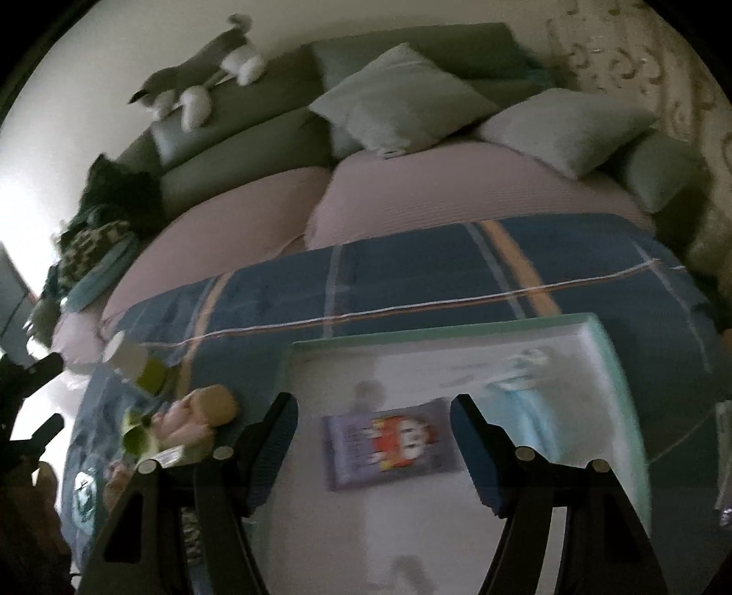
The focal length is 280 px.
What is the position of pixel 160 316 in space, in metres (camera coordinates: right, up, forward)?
(-0.388, 0.011, 0.412)

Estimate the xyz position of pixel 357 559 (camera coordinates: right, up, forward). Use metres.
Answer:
(-0.010, -0.175, 0.153)

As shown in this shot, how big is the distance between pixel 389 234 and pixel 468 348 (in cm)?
25.2

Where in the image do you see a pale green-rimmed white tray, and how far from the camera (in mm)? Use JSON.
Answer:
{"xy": [609, 366], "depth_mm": 176}

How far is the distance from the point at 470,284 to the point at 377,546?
0.27m

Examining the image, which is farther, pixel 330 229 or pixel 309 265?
pixel 330 229

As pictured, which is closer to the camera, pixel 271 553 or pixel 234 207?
pixel 271 553

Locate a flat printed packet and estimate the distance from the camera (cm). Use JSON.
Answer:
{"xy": [389, 444], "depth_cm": 19.5}

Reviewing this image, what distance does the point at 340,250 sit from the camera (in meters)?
0.40

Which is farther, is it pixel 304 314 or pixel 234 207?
pixel 234 207

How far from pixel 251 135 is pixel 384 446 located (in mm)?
1035

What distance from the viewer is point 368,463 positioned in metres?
0.19

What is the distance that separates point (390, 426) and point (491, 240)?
10.93 inches

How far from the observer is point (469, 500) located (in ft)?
0.55

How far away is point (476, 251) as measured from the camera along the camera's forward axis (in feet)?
1.09

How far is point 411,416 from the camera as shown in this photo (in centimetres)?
20.6

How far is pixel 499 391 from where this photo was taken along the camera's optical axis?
19.5 centimetres

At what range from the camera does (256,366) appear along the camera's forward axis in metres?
0.29

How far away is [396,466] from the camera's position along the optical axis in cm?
18.3
